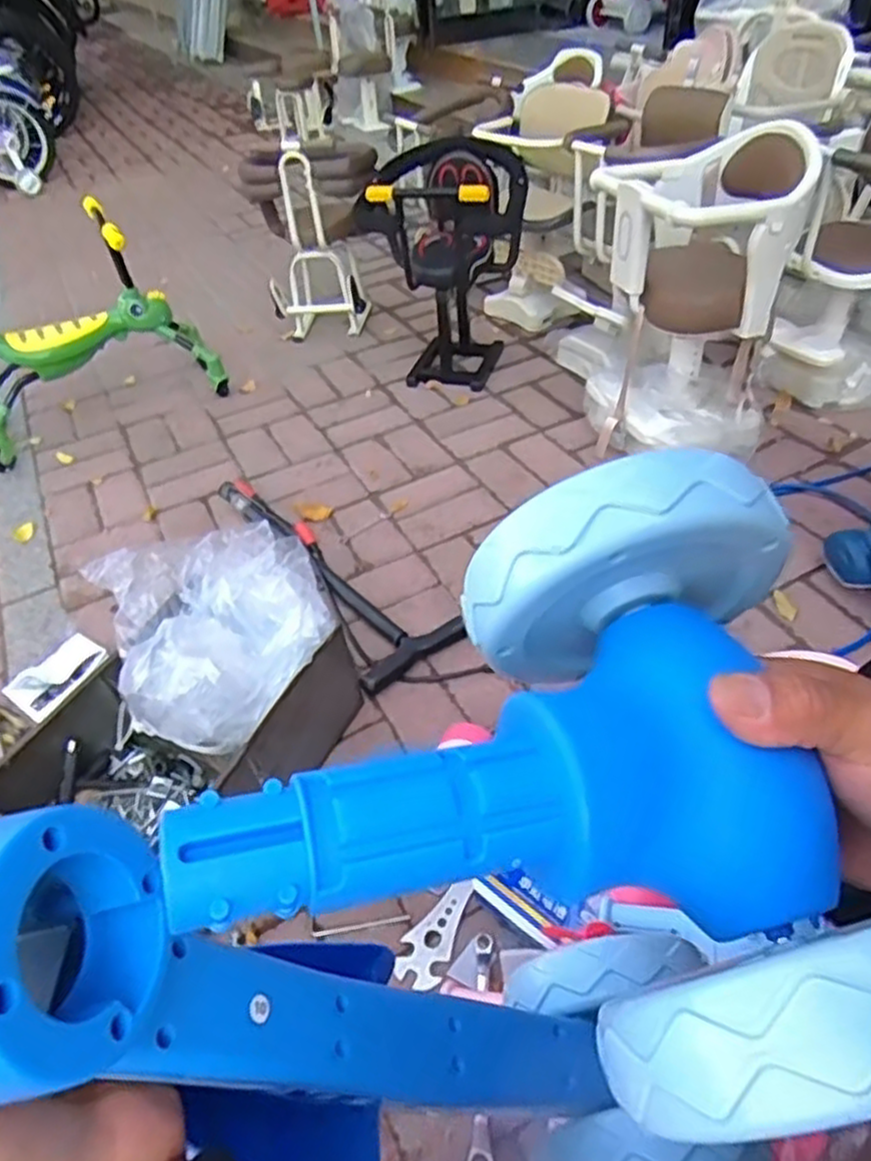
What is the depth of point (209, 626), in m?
0.874
